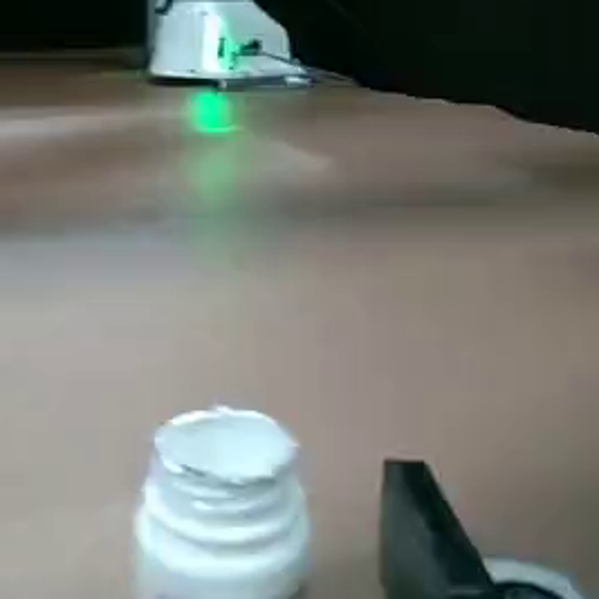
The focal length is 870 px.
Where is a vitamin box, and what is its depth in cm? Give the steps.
Position in the image: (223, 566)
Opposite edges: (137, 560), (308, 560)
Size in pixels = 308 - 137 = 171 px
Physical size: about 3.2 cm
Distance from the camera = focal length * physical size / size in pixels = 870 * 3.2 / 171 = 16.3 cm
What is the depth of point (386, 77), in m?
1.149
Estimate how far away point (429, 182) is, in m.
0.610
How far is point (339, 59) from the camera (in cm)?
125.5
